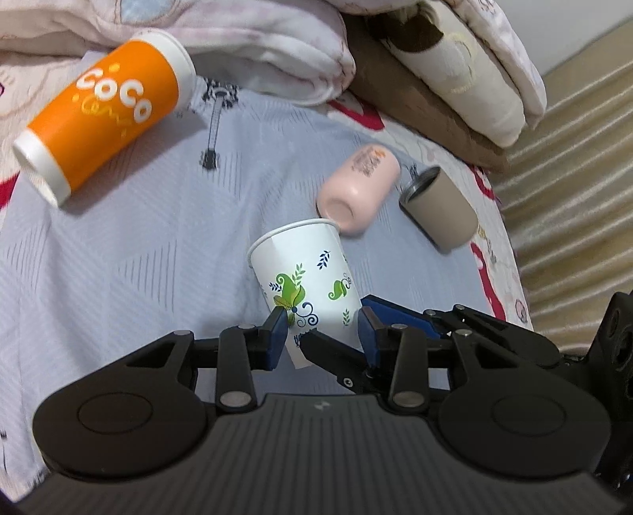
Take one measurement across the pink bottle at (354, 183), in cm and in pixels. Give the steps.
True size ≈ 5.5 cm
Endpoints: (337, 169), (382, 206)
Apparent size = √((382 - 337)² + (206 - 169)²) = 58 px
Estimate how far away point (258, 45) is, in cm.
24.7
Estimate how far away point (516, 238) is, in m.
0.971
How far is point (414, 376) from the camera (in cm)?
6.8
